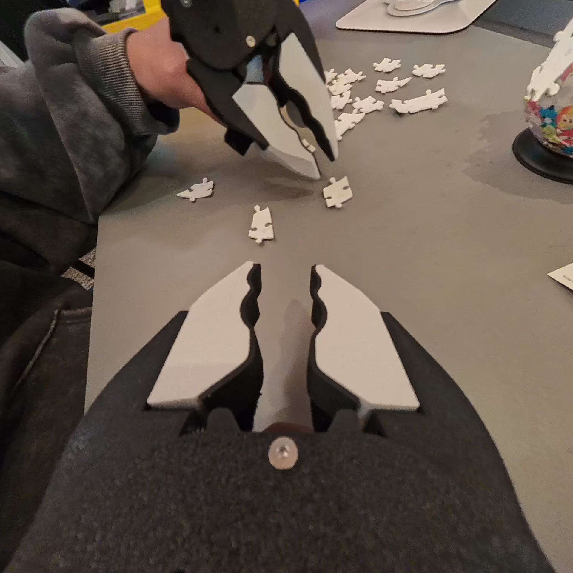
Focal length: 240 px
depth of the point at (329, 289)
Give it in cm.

Approximately 10.5 centimeters.

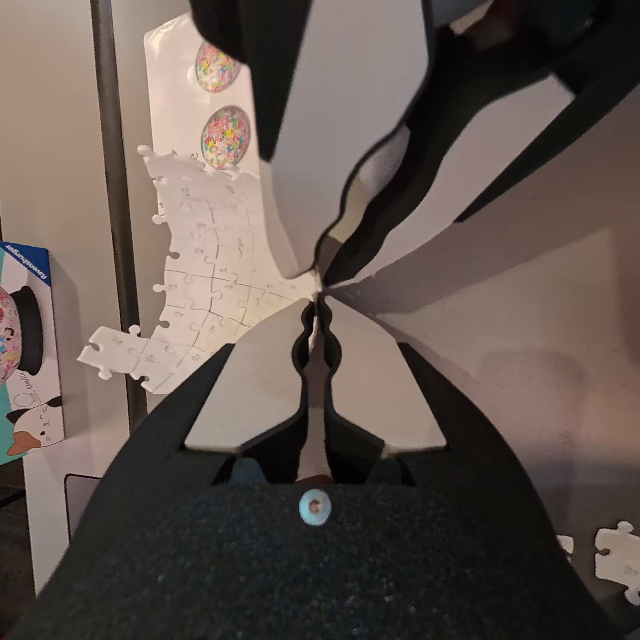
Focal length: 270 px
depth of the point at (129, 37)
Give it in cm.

Approximately 22.6 centimeters.

